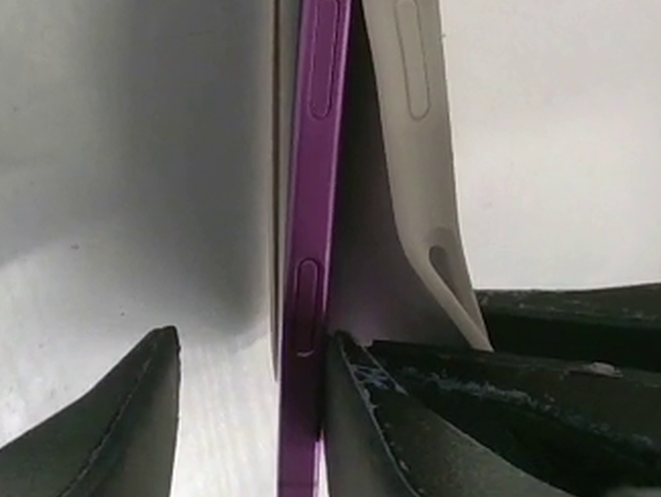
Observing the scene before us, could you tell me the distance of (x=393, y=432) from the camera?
96 millimetres

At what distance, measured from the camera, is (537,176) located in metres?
0.24

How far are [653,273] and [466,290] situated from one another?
0.665 feet

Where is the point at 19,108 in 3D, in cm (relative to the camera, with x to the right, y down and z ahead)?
(-5.8, -2.6, 14.5)

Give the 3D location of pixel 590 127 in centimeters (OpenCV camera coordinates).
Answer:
(7.9, -3.7, 25.0)

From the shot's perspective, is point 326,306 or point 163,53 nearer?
point 326,306

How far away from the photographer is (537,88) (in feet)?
0.75

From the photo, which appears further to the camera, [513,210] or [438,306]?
[513,210]

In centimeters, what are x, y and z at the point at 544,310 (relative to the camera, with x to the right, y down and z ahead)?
(3.4, 1.0, 13.2)

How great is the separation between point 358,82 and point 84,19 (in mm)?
58

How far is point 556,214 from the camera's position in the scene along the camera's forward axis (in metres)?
0.26

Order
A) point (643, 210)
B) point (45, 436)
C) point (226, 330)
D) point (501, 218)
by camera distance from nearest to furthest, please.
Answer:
point (45, 436)
point (226, 330)
point (501, 218)
point (643, 210)

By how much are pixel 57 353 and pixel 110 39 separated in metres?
0.07

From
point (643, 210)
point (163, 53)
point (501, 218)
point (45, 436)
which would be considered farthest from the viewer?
point (643, 210)

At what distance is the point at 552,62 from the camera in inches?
9.00

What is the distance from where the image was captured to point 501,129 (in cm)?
22.7

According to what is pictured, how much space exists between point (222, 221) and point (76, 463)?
0.10 meters

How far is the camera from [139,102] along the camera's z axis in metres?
0.16

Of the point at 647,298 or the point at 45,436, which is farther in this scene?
the point at 647,298

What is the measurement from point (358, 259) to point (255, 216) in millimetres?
60

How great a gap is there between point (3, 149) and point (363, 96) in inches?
2.77

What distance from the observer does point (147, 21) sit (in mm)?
154

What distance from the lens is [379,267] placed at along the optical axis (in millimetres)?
131
